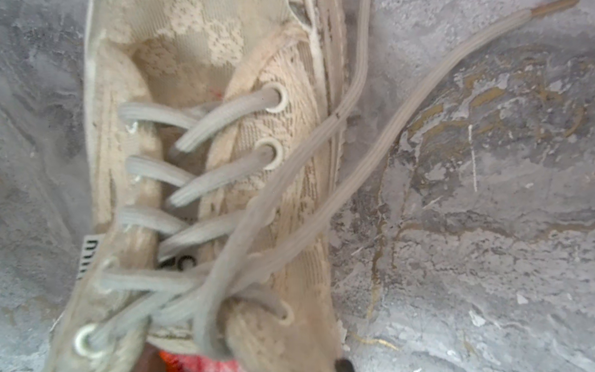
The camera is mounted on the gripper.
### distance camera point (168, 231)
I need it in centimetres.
Approximately 10.3 centimetres.

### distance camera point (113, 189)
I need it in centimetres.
Approximately 12.0 centimetres.

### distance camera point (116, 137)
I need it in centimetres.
Approximately 11.9 centimetres.

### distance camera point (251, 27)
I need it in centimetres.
Approximately 12.4 centimetres.

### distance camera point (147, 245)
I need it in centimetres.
Approximately 10.2 centimetres.

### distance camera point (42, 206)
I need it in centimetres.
Approximately 19.6 centimetres.

